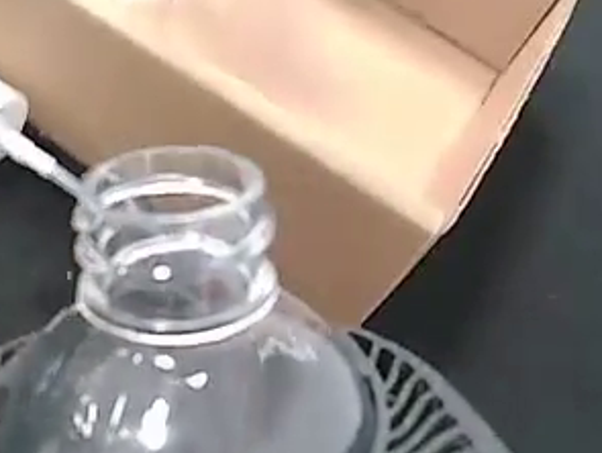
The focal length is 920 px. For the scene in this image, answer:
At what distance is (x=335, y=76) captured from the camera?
0.315m

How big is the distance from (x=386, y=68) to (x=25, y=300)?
160mm

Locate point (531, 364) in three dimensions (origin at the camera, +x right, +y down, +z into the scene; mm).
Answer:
(63, 38, 264)

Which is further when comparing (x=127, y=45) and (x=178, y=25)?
(x=178, y=25)

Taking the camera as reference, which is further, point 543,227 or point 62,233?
point 543,227

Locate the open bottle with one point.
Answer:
[170,409]

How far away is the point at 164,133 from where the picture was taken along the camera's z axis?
0.231 metres

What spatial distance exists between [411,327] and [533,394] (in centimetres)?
3.7

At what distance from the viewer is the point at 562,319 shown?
0.911ft

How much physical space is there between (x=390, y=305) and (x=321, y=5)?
0.127 metres

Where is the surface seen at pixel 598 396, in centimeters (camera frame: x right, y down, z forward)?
(8.1, 4.7, 26.5)

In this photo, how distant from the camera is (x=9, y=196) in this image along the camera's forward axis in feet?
0.775

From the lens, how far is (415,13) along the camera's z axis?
1.120 ft

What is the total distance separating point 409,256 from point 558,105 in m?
0.151

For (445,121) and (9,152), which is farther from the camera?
(445,121)

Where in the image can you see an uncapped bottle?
[170,270]

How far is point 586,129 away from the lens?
33.5 centimetres

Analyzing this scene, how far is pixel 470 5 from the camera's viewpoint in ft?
1.084

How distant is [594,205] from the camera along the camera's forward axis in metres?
0.312
